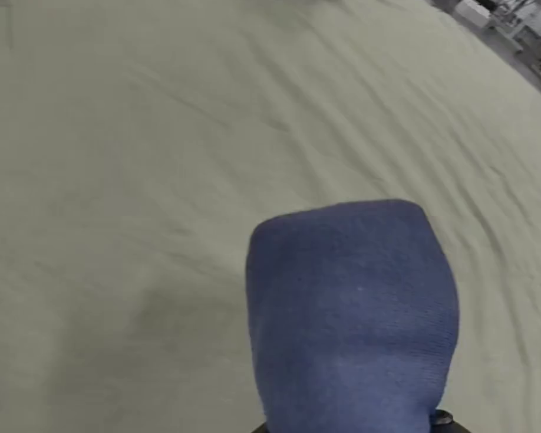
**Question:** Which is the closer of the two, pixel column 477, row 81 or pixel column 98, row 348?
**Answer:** pixel column 98, row 348

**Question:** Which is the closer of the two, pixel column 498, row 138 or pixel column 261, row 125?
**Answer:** pixel column 261, row 125

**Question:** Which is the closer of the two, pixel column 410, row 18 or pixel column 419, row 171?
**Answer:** pixel column 419, row 171

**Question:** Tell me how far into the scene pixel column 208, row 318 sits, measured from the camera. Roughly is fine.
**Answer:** 204 millimeters

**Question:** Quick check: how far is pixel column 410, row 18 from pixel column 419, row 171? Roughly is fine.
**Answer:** 468 millimeters

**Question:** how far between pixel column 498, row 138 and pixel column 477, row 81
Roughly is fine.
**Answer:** 173 millimeters

